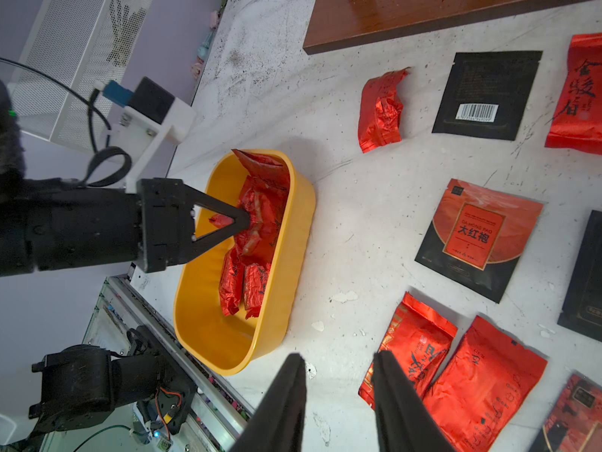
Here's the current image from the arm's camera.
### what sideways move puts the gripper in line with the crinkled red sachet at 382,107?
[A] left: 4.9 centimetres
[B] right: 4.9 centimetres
B

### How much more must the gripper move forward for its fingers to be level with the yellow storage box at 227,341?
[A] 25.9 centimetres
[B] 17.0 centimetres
B

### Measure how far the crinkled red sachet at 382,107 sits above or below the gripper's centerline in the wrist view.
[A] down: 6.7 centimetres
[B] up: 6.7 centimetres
B

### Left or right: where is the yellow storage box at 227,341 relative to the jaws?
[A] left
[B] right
A

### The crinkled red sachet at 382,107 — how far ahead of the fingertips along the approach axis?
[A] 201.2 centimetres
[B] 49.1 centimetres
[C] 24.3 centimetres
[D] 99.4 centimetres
C

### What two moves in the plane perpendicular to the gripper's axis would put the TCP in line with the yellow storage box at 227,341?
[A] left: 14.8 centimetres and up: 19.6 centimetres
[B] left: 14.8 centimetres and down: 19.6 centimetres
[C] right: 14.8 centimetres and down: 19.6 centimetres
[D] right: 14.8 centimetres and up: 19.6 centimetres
B

